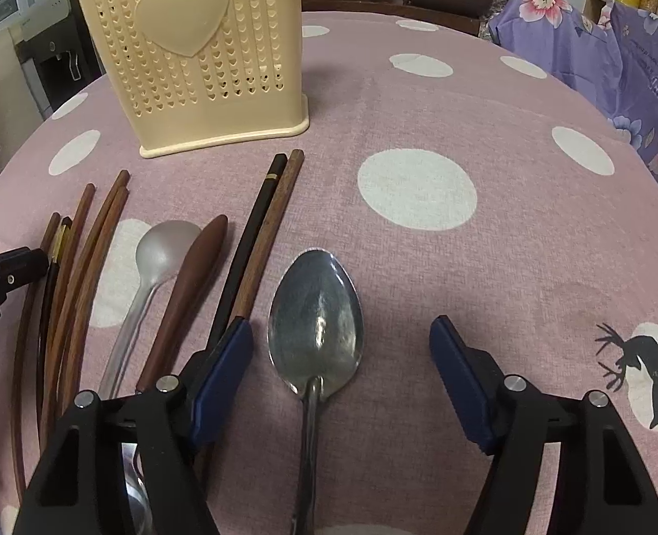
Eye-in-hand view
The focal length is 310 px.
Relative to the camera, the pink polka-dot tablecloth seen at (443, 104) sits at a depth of 22.4 cm.
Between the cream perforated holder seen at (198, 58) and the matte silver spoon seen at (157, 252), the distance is 11.5 cm.
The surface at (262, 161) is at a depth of 18.6 cm.
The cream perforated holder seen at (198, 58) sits 14.3 cm from the camera.
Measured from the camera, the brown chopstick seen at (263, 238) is 14.7 cm away.
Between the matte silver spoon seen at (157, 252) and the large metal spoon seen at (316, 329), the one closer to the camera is the large metal spoon.
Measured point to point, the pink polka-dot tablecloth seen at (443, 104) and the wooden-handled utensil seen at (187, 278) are 23.1 cm apart.
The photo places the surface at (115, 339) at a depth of 12.4 cm.
